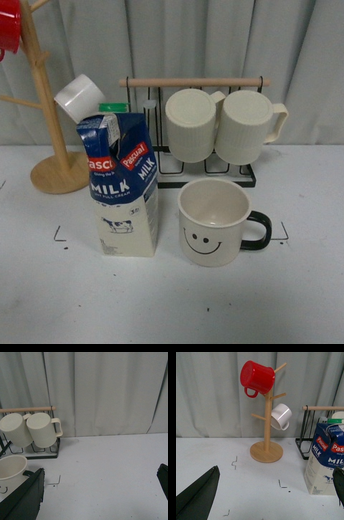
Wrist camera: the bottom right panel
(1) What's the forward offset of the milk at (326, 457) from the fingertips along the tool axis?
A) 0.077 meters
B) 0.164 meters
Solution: B
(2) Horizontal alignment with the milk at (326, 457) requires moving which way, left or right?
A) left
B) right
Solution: B
